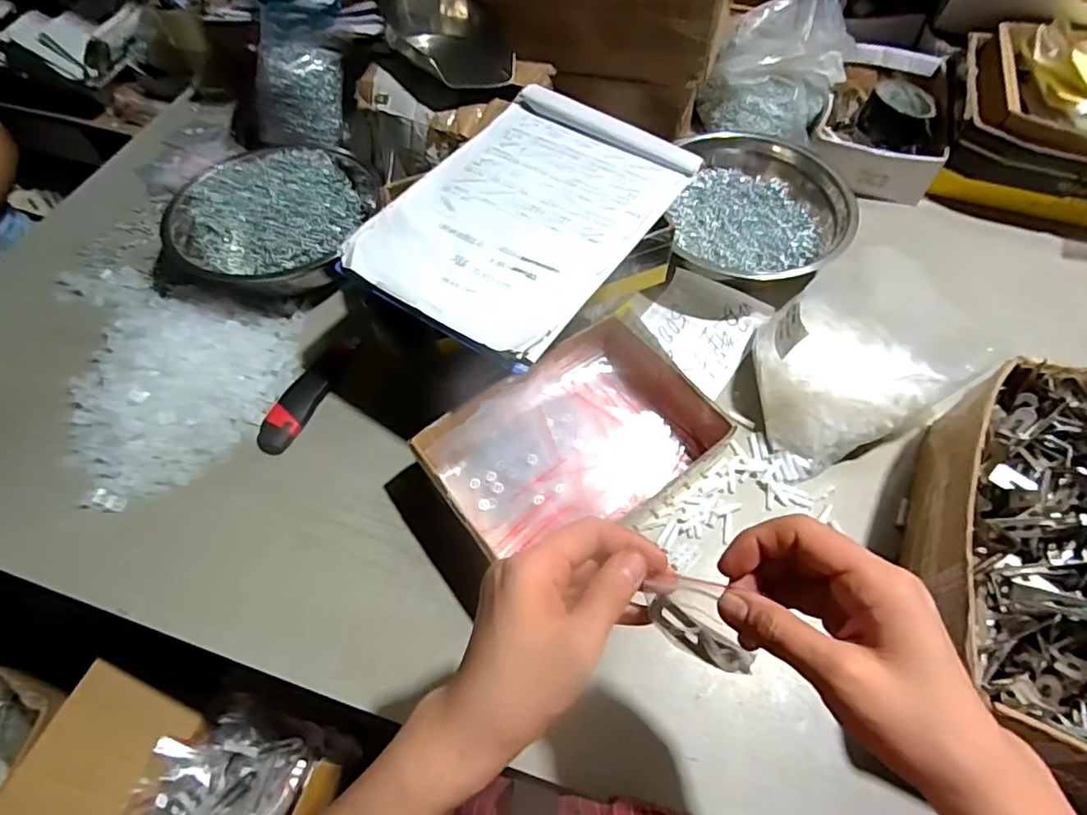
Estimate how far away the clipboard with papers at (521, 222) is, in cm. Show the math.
Opposite edges: (603, 112), (424, 319)
True size ≈ 25.9 cm
Size in the image = sqrt((603 - 424)^2 + (319 - 112)^2) = 274 px
Focal length ≈ 580 px
Distance from the camera = focal length * true size / size in the image = 580 * 25.9 / 274 = 54.8 cm
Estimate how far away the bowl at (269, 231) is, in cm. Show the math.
Opposite edges: (163, 212), (376, 212)
True size ≈ 26.4 cm
Size in the image = 376 - 163 = 213 px
Distance from the camera = focal length * true size / size in the image = 580 * 26.4 / 213 = 71.9 cm
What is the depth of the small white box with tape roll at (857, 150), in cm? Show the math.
Opposite edges: (880, 45), (880, 201)
True size ≈ 21.5 cm
Size in the image = 201 - 45 = 156 px
Distance from the camera = focal length * true size / size in the image = 580 * 21.5 / 156 = 79.9 cm
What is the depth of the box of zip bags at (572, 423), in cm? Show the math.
Opposite edges: (461, 521), (689, 380)
True size ≈ 25.9 cm
Size in the image = sqrt((689 - 461)^2 + (521 - 380)^2) = 268 px
Distance from the camera = focal length * true size / size in the image = 580 * 25.9 / 268 = 56.1 cm
